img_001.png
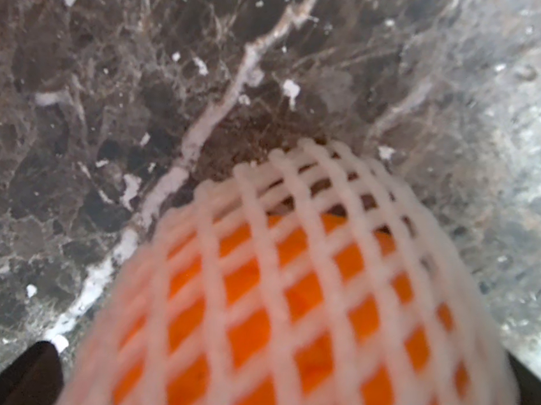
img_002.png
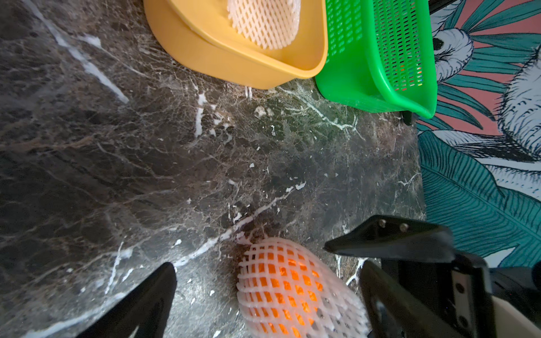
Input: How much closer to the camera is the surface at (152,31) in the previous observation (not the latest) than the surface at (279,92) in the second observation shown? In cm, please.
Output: 13.6
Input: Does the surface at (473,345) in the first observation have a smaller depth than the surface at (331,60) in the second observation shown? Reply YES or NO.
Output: YES
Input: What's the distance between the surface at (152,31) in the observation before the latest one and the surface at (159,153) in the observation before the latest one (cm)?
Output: 3.1
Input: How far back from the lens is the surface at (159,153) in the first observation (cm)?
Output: 11.7
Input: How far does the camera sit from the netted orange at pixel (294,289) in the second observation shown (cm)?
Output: 13.7
